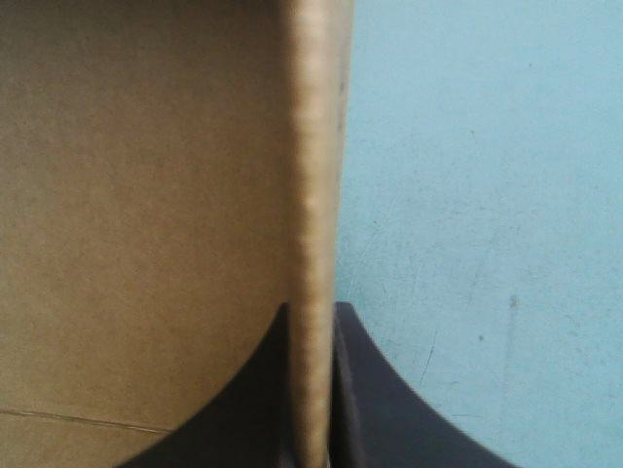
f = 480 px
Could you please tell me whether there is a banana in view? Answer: No, there isn't.
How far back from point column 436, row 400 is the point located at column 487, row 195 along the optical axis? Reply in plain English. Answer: The point located at column 487, row 195 sits 5.4 centimetres further back.
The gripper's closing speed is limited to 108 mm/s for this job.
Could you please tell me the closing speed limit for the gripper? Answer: 108 mm/s
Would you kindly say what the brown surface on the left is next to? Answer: It is next to a blurry, upright tan edge.
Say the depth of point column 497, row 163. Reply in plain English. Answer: Roughly 40.6 centimetres.
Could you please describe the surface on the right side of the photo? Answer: A pale blue, scuffed surface
